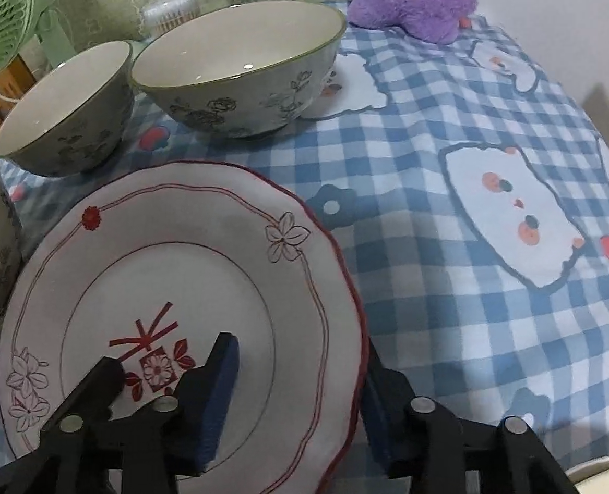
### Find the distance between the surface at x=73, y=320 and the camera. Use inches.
Approximately 5.3 inches.

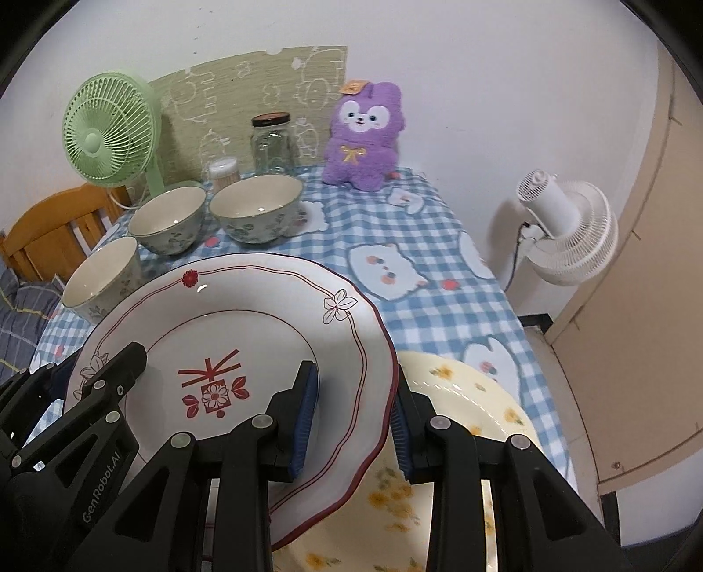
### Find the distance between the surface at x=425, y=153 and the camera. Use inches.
Approximately 20.9 inches.

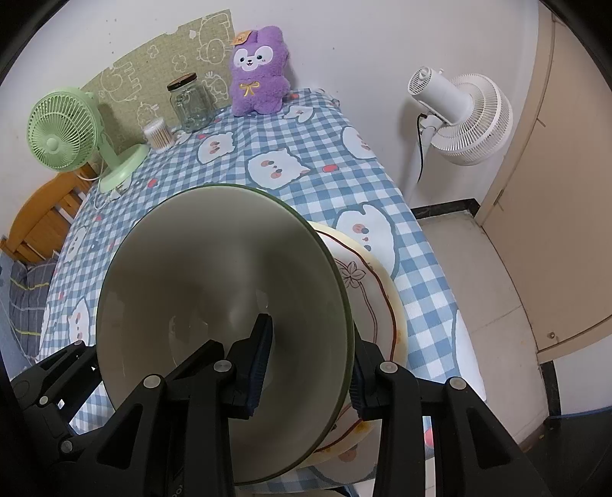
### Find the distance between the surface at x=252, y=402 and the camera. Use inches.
Approximately 2.6 inches.

